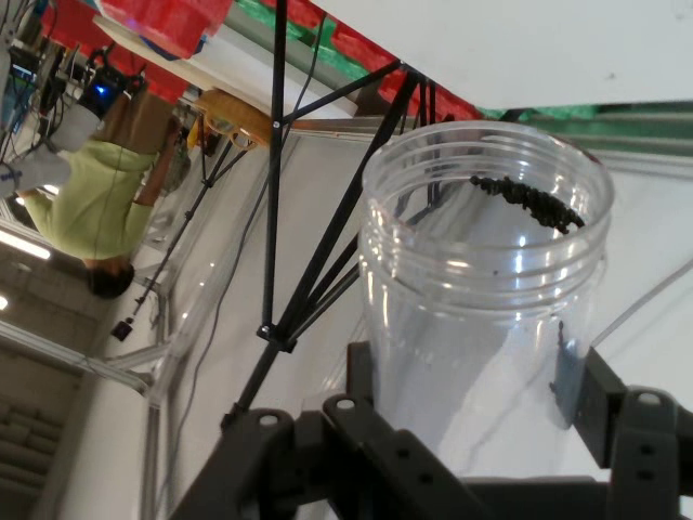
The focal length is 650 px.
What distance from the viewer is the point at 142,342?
12.399ft

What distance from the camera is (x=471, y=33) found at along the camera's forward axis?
583mm

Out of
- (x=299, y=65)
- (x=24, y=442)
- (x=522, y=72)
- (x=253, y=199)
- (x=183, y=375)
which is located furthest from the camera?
(x=24, y=442)

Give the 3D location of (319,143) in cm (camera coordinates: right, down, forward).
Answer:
(-9.7, -43.4, 241.4)

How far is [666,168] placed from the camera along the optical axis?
710 mm

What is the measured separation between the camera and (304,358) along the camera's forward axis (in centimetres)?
153.6

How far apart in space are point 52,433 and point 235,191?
2.613m

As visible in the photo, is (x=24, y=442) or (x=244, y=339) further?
(x=24, y=442)

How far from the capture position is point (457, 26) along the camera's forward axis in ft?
1.910

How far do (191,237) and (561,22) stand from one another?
4.045m

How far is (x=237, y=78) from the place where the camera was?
5.521 feet

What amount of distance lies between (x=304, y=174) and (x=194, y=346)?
2.970ft

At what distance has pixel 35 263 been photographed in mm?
5186

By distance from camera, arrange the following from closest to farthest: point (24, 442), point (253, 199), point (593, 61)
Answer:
1. point (593, 61)
2. point (253, 199)
3. point (24, 442)

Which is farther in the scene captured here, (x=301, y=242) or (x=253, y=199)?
(x=253, y=199)

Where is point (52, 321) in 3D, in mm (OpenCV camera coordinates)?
(-2282, 470, 5136)

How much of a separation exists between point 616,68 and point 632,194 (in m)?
0.335

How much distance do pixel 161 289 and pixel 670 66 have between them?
4.023 meters

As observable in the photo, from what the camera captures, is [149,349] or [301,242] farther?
[149,349]

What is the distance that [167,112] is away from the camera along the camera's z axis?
287.3 centimetres

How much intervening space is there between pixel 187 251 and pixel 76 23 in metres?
1.886

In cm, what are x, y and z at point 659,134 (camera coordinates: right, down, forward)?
(32.8, -13.2, 69.2)

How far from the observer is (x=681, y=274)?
0.685 metres
